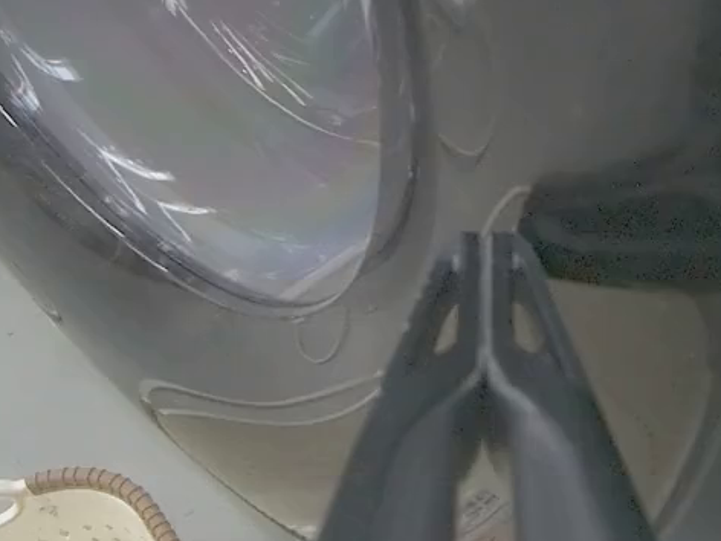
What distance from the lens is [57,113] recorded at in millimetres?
363

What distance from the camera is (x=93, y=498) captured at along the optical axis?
18.79 inches

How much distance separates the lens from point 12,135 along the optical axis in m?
0.363

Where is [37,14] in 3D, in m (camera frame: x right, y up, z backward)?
(-0.147, 0.118, -0.356)

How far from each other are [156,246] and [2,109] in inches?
4.09

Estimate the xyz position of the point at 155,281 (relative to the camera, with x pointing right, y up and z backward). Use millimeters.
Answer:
(-85, -4, -331)

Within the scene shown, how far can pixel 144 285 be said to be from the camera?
0.335 meters

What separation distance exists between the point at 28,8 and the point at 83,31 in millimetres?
25

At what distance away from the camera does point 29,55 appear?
36.1cm

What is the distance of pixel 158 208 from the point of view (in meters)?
0.344

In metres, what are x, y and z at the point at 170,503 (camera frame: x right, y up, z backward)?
(-0.146, -0.181, -0.624)

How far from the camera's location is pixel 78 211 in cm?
35.4

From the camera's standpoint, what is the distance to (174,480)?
25.07 inches

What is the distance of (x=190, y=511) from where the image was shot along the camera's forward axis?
24.25 inches
